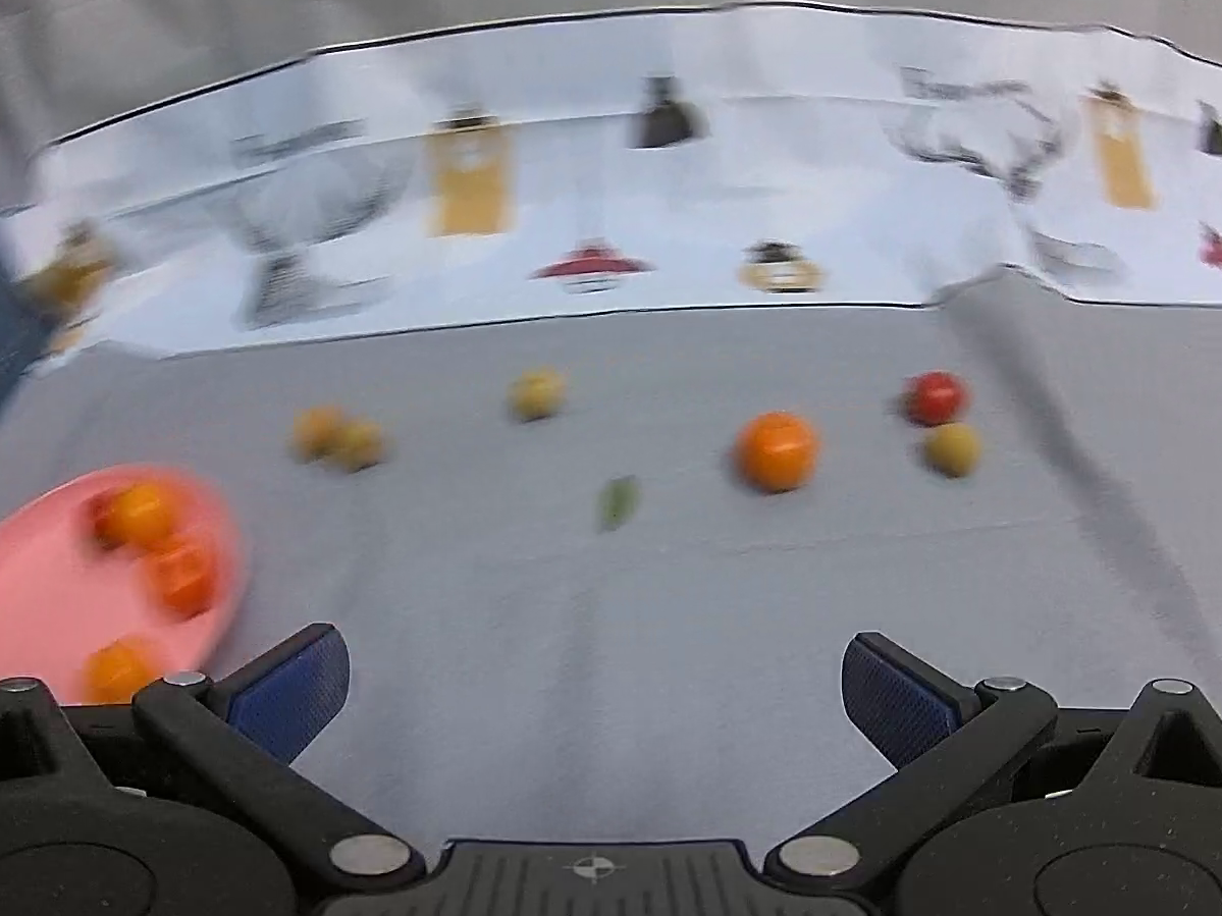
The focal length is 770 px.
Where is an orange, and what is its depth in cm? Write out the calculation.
Pixel: (776, 450)
Endpoints: (735, 452), (816, 452)
Size in pixels = 816 − 735 = 81 px
Actual size ≈ 4.1 cm
Depth = focal length × actual size ÷ size in pixels = 770 × 4.1 ÷ 81 = 39.0 cm
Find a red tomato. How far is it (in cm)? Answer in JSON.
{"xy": [935, 395], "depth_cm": 39.6}
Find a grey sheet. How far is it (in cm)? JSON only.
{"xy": [1172, 505], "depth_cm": 32.9}
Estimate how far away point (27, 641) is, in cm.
31.1
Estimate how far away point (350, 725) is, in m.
0.29
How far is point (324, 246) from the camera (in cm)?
59.9
